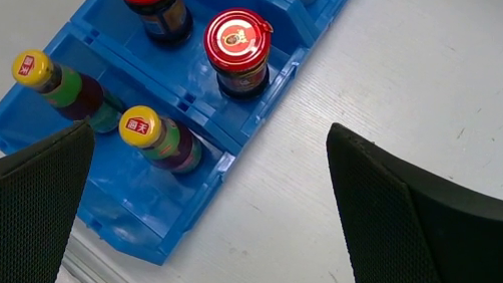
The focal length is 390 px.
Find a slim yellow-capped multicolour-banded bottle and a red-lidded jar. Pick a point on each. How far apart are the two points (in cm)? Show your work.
Slim yellow-capped multicolour-banded bottle: at (72, 93), depth ≈ 38.7 cm
Red-lidded jar: at (237, 34), depth ≈ 38.7 cm
Gap across the image ≈ 17.4 cm
Depth gap = 38.7 − 38.7 = 0.0 cm
Straight-line distance = √(gap across the image² + depth gap²) = √(17.4² + 0.0²) = 17.4 cm
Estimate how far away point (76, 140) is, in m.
0.132
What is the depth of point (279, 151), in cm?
48.8
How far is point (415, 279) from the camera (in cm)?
7.9
